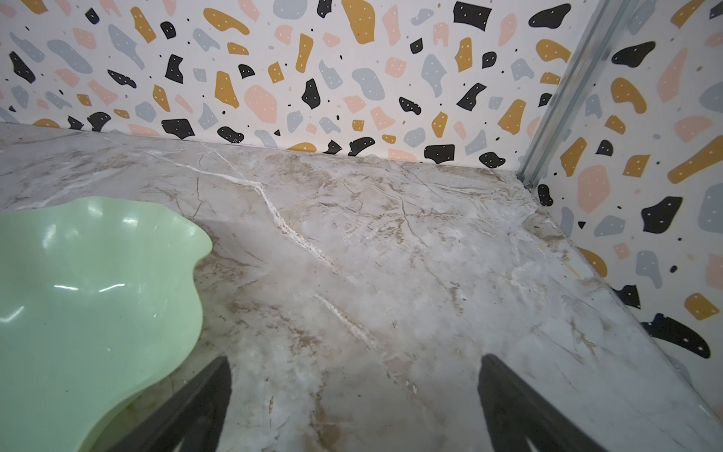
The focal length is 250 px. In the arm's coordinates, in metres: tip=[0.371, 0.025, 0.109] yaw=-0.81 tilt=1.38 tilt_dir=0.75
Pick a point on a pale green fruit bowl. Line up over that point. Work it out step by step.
Pale green fruit bowl: at (101, 316)
Where the gripper would land: (343, 447)
Error right in the image ≈ -0.191 m
Error up in the image ≈ 0.074 m
Image right, in the arm's axes = (cos(yaw), sin(yaw)) = (cos(-0.81), sin(-0.81)) = (0.689, -0.724)
Image up, in the arm's axes = (-sin(yaw), cos(yaw)) = (0.724, 0.689)
Move = error right * image right + error up * image up = -0.191 * (0.689, -0.724) + 0.074 * (0.724, 0.689) = (-0.078, 0.189) m
Goal = tip + move = (0.371, 0.025) + (-0.078, 0.189) = (0.293, 0.214) m
Distance to move = sqrt((-0.078)^2 + 0.189^2) = 0.204 m
Lined up before moving (within 0.02 m)? 0.204 >= 0.02, so no
